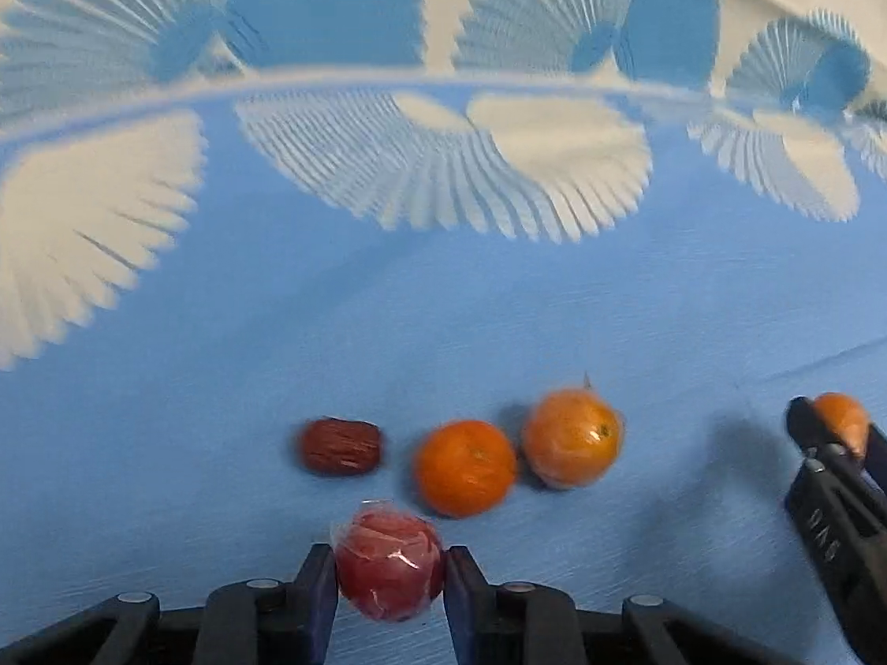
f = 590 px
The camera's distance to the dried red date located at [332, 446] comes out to 8 in.
